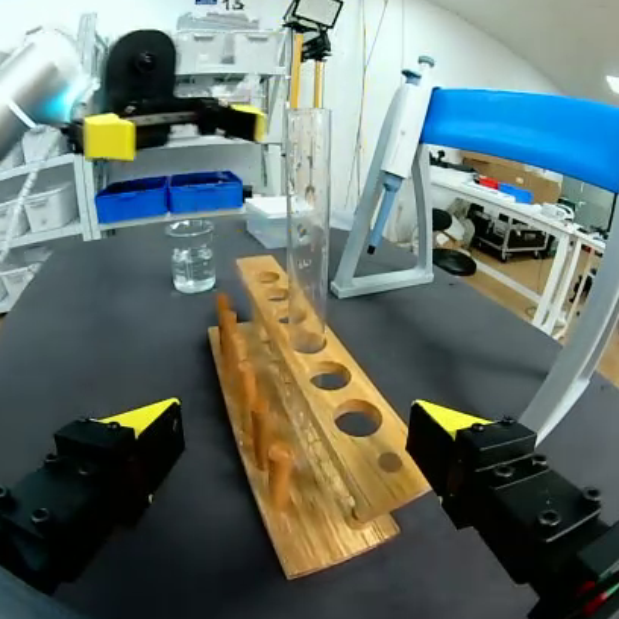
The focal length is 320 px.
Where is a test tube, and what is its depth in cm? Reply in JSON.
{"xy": [310, 126], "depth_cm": 11.9}
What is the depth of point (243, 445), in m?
0.195
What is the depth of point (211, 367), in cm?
28.3
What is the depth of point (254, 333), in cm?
30.9
